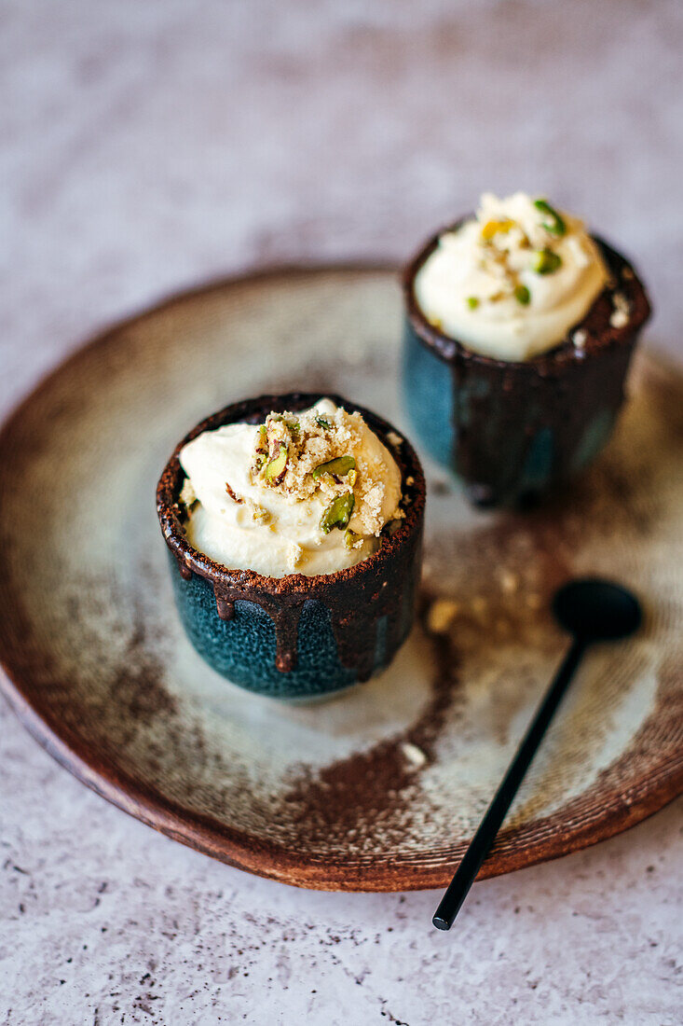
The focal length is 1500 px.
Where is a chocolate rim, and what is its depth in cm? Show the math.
Location: (288, 581)
Edge pixels: (159, 519), (424, 489)
Size in pixels = √((424 − 159)² + (519 − 489)²) = 267 px
Physical size ≈ 6.6 cm
Distance from the camera = focal length × physical size ÷ size in pixels = 1500 × 6.6 ÷ 267 = 37.1 cm
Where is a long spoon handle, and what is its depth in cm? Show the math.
Location: (506, 792)
Edge pixels: (438, 927), (581, 640)
Size in pixels = √((581 − 438)² + (927 − 640)²) = 321 px
Physical size ≈ 8.0 cm
Distance from the camera = focal length × physical size ÷ size in pixels = 1500 × 8.0 ÷ 321 = 37.4 cm
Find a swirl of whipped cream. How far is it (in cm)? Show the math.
Location: (291, 498)
Edge pixels: (185, 506), (399, 481)
Size in pixels = √((399 − 185)² + (506 − 481)²) = 215 px
Physical size ≈ 5.2 cm
Distance from the camera = focal length × physical size ÷ size in pixels = 1500 × 5.2 ÷ 215 = 36.3 cm
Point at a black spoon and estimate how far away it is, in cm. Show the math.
Location: (585, 630)
Edge pixels: (438, 929), (610, 584)
Size in pixels = √((610 − 438)² + (929 − 584)²) = 385 px
Physical size ≈ 10.9 cm
Distance from the camera = focal length × physical size ÷ size in pixels = 1500 × 10.9 ÷ 385 = 42.5 cm
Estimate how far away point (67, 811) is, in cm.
40.3
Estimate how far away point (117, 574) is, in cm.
44.4
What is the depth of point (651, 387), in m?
0.498
